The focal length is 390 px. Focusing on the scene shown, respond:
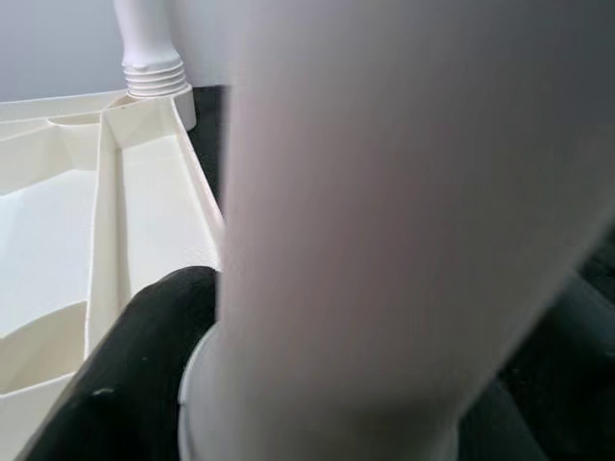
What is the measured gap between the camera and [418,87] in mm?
46

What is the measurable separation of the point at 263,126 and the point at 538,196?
38mm

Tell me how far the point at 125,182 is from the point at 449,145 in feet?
0.92

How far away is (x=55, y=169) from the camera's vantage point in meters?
0.29

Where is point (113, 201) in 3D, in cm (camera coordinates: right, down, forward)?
(-12.8, -1.7, 25.6)

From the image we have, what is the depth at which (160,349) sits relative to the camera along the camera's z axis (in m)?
0.06

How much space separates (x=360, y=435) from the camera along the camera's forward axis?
2.46 inches

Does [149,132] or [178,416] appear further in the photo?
[149,132]

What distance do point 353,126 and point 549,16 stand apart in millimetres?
23

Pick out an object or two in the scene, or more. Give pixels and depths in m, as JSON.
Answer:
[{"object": "leg", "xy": [383, 240], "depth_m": 0.050}]

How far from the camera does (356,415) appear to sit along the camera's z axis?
0.199 ft

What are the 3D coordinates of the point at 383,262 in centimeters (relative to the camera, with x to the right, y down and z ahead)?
(1.0, 0.5, 5.1)

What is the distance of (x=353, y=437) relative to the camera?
63 mm

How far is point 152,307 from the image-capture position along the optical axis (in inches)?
2.74

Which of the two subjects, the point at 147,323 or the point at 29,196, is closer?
the point at 147,323

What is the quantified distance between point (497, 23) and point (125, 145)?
33.6 centimetres

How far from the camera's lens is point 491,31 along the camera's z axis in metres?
0.04

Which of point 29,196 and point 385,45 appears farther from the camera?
point 29,196
